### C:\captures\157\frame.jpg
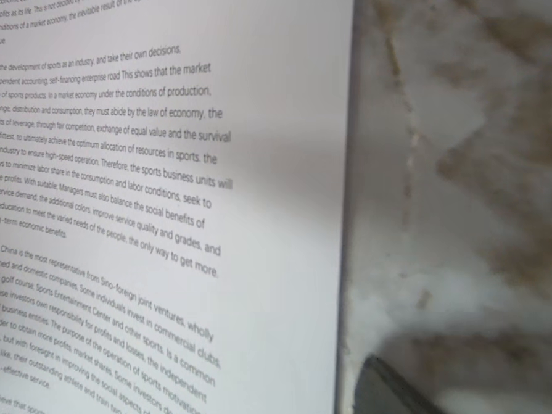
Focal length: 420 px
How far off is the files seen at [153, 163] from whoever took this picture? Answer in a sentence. The files seen at [153, 163] sits 138mm from the camera.
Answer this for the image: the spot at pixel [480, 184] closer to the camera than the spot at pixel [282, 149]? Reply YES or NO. YES.
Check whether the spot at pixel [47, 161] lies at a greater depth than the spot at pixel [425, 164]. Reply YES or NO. YES.
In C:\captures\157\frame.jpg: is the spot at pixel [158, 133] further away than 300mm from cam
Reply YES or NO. NO.
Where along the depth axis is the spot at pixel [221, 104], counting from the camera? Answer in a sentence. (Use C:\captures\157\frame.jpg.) The camera is separated from the spot at pixel [221, 104] by 122mm.
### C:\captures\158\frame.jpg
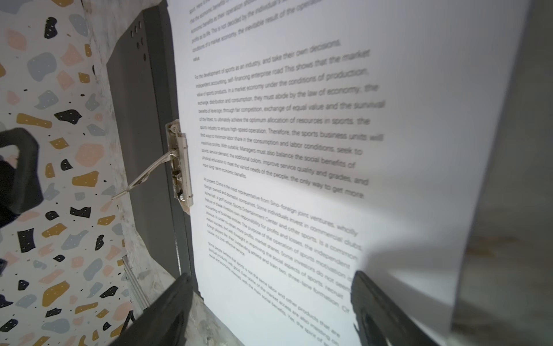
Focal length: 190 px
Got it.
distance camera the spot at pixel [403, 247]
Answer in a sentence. Measured from the camera, the spot at pixel [403, 247] is 84mm away.
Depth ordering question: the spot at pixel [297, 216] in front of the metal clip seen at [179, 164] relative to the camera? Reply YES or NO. YES.
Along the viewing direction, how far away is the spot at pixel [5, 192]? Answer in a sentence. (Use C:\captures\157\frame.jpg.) Seen from the camera, the spot at pixel [5, 192] lies at a depth of 193mm.
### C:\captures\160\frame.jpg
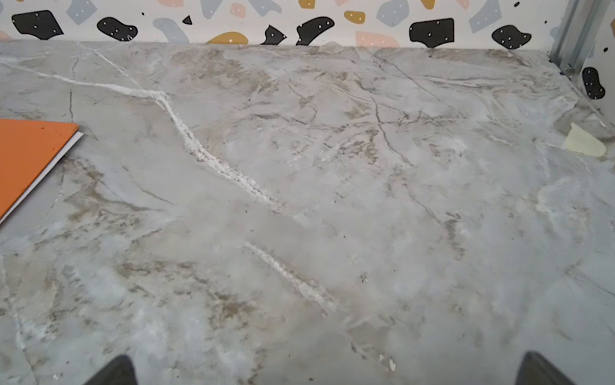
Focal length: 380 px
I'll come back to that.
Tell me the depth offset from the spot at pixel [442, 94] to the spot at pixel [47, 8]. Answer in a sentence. From the viewpoint, the spot at pixel [47, 8] is farther than the spot at pixel [442, 94] by approximately 109mm.
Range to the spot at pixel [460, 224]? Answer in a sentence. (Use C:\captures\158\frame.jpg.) The range from the camera to the spot at pixel [460, 224] is 71mm.
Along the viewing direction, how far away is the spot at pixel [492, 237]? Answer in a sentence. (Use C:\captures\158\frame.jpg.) The spot at pixel [492, 237] appears at a camera distance of 67mm.
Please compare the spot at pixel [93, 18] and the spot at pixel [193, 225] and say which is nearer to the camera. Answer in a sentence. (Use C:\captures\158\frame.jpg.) The nearer to the camera, of the spot at pixel [93, 18] and the spot at pixel [193, 225], is the spot at pixel [193, 225].
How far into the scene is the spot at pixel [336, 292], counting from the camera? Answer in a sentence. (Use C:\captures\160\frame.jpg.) Seen from the camera, the spot at pixel [336, 292] lies at a depth of 220mm.
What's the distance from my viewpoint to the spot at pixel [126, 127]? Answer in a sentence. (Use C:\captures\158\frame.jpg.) Along the camera's viewing axis, the spot at pixel [126, 127] is 316mm out.
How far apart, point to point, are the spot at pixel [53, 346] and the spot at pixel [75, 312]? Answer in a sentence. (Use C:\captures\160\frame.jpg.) From the spot at pixel [53, 346] to the spot at pixel [75, 312] it is 17mm.
